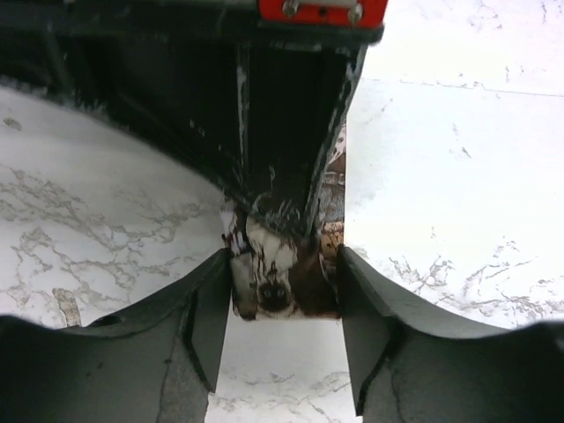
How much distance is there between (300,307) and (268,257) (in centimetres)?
2.3

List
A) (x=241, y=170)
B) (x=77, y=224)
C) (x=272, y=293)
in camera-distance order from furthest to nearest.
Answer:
1. (x=77, y=224)
2. (x=272, y=293)
3. (x=241, y=170)

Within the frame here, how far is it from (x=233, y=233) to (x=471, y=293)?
0.119 meters

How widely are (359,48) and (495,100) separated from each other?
0.363 ft

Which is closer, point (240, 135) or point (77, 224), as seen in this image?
point (240, 135)

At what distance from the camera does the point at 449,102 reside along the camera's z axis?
0.472ft

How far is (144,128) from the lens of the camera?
0.295 ft

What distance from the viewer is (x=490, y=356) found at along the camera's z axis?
4.2 centimetres

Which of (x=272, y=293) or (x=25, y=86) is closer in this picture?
(x=25, y=86)

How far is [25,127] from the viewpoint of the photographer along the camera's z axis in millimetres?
141

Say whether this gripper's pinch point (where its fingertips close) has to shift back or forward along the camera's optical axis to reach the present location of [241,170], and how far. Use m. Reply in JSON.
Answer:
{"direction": "back", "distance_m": 0.044}

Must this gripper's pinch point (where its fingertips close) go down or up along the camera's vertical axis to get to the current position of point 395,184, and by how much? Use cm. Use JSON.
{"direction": "up", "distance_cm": 3.1}

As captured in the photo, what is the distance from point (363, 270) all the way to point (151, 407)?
0.074 m

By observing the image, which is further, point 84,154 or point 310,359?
point 310,359

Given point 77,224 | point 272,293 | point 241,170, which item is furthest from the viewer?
point 77,224

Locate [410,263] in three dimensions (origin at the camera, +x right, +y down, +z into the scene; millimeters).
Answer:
(57, 23, 160)

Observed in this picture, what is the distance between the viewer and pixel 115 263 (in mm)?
156

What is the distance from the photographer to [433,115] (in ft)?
0.475

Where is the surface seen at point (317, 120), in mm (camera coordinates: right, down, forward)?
(8, -23, 87)

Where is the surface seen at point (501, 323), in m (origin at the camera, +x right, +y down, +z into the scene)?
(0.106, 0.055, 0.170)

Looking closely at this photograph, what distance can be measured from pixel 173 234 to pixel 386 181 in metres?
0.097

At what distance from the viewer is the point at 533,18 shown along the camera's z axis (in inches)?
5.40

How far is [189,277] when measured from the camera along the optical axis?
109 millimetres

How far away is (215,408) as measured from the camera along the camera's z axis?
176mm

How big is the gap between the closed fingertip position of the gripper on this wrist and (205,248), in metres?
0.035

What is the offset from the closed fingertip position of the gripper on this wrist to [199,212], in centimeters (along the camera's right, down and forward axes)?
(-3.7, -1.9, 0.2)

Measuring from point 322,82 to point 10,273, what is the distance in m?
0.165
